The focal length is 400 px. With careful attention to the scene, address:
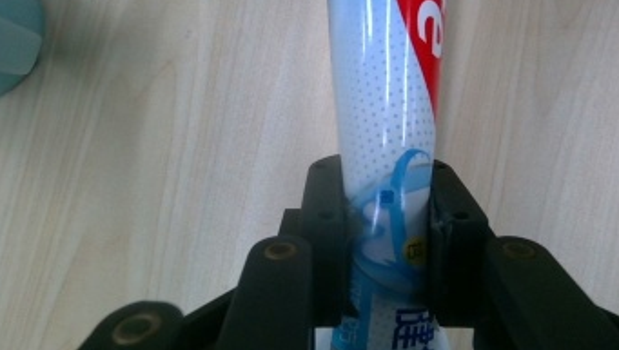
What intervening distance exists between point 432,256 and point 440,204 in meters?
0.011

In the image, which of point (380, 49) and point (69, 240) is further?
point (69, 240)

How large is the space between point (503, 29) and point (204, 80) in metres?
0.135

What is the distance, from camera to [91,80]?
7.24 inches

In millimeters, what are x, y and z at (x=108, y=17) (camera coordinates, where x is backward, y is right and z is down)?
(-183, -91, -72)

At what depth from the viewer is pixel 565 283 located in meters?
0.060

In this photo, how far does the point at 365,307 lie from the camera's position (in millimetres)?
86

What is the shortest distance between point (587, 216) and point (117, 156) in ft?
0.686

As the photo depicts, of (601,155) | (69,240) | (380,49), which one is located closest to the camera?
(380,49)

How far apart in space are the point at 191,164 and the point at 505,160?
0.455 feet

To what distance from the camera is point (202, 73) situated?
179mm

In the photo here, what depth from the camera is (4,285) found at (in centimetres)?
18.9

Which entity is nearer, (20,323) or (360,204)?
(360,204)

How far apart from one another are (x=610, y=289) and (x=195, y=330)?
7.00 inches

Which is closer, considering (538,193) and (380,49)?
(380,49)

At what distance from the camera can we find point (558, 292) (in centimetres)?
5.8

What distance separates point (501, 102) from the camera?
16.6 centimetres

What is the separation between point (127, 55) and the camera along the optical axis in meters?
0.182

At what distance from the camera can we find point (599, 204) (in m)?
0.161

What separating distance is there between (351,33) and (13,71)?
128 mm

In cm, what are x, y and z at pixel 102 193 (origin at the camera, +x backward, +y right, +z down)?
(-18.4, -9.2, 0.8)

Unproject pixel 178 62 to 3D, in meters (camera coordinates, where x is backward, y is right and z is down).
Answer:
(-0.180, -0.058, -0.051)

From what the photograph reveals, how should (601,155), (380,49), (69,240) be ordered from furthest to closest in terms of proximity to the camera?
(69,240) > (601,155) > (380,49)
